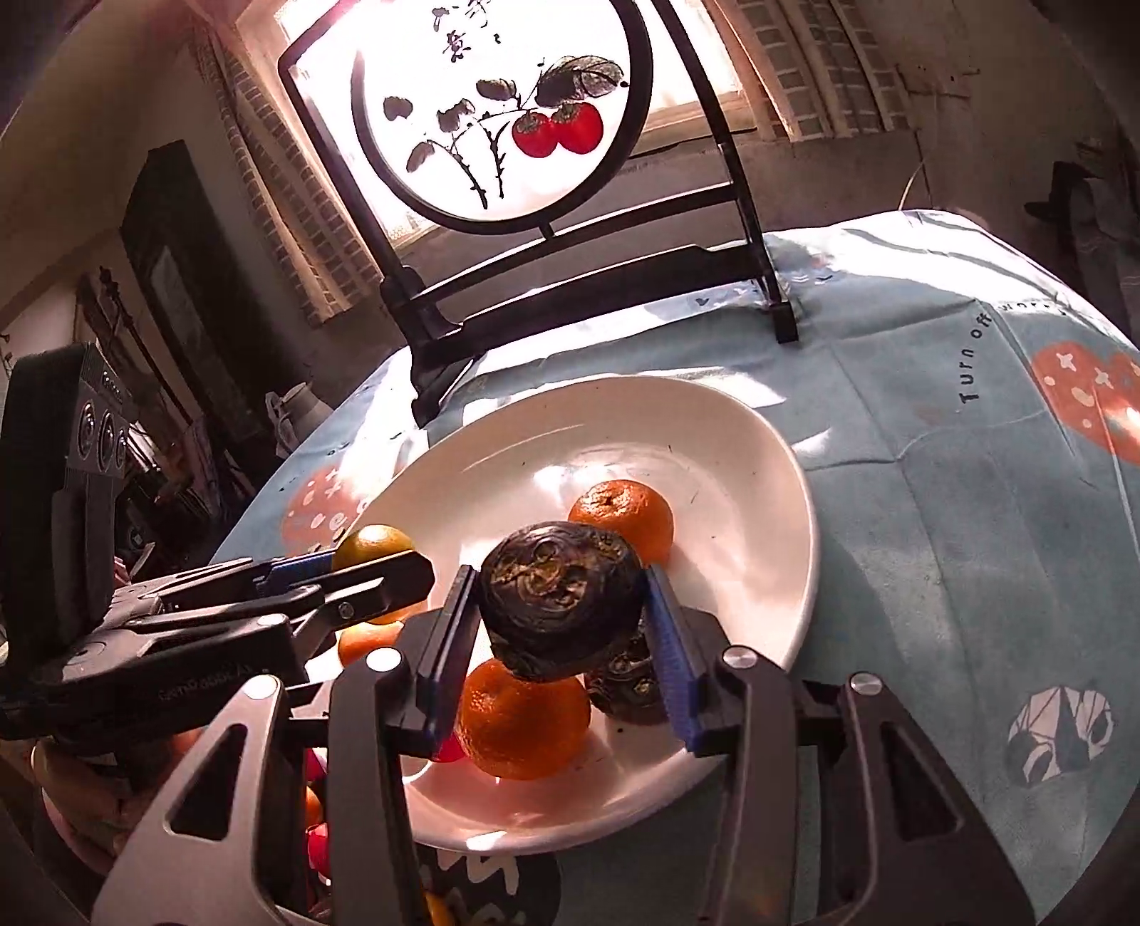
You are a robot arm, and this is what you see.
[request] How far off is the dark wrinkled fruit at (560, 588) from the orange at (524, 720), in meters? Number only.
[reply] 0.046
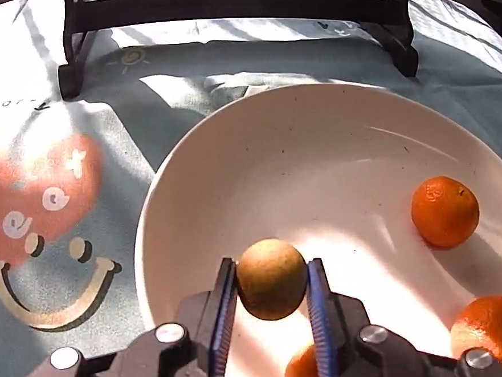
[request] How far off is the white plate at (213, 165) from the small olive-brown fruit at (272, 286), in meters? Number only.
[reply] 0.109
